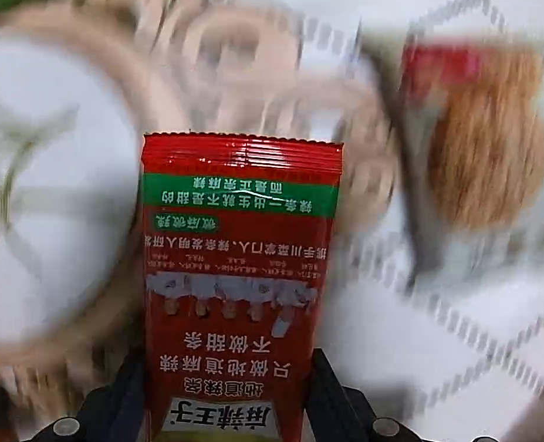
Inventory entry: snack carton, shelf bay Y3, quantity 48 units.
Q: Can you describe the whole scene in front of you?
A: A red snack packet with Chinese writing is at the center, with its text upside down, between the dark tips of your gripper. Behind it is a blurry, light patterned surface, with a round white shape on the left and another package on the right.
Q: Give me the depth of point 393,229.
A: 4.2 inches
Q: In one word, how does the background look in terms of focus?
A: Blurry
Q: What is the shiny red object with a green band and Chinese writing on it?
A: It is a packet of spicy strips.
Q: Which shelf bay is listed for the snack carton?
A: The snack carton is listed in shelf bay Y3.
